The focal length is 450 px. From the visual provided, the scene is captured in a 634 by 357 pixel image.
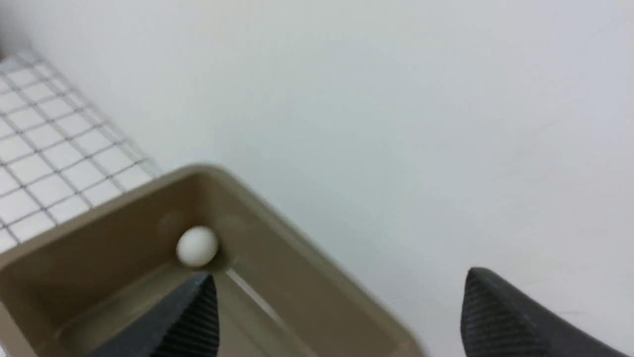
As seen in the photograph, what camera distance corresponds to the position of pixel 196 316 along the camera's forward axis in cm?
10.0

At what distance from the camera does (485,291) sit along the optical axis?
0.339ft

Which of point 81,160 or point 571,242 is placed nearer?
point 571,242

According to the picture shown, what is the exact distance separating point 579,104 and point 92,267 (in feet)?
1.41

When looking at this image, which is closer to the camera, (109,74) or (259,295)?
(259,295)

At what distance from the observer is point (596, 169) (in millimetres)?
233

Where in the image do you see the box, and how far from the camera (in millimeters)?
(278, 212), 460 millimeters

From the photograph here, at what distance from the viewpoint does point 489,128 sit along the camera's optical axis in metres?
0.26

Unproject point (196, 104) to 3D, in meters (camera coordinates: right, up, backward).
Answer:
(-0.134, 0.085, -0.463)

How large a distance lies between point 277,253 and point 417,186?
18.7 centimetres

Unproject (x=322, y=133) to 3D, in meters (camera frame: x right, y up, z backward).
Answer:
(-0.004, 0.043, -0.361)

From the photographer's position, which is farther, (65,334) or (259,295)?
(259,295)

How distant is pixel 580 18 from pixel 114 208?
0.41 metres

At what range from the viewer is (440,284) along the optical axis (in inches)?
13.77

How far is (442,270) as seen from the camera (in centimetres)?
34.1

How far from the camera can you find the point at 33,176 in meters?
0.56

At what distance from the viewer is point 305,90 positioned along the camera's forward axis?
0.35 m

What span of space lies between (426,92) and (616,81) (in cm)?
10.1
